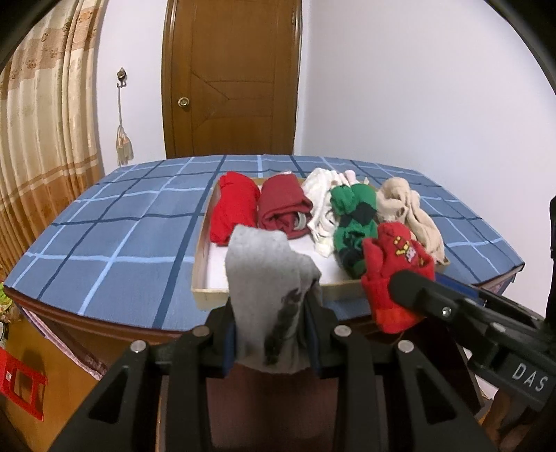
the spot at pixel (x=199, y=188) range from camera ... 0.401 meters
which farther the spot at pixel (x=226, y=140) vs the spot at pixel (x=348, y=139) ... The spot at pixel (x=226, y=140)
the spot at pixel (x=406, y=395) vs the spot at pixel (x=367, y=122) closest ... The spot at pixel (x=406, y=395)
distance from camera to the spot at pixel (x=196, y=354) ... 0.064 meters
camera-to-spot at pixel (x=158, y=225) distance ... 0.294 meters
